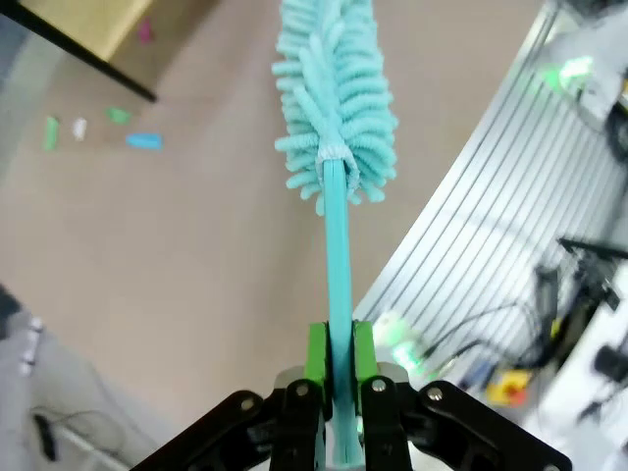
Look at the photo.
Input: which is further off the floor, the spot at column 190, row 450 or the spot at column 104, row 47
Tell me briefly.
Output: It's the spot at column 190, row 450.
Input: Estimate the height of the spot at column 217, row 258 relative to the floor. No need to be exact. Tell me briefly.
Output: It's 0 centimeters up.
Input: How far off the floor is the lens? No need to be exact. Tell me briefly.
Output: It's 47 centimeters up.
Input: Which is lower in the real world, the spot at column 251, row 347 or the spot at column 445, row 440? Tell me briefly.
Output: The spot at column 251, row 347 is lower.
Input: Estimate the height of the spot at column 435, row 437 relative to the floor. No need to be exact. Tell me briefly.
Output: It's 39 centimeters up.
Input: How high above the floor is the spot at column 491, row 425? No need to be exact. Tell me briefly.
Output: Its height is 40 centimeters.
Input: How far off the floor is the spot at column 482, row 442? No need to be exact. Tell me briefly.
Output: Its height is 41 centimeters.
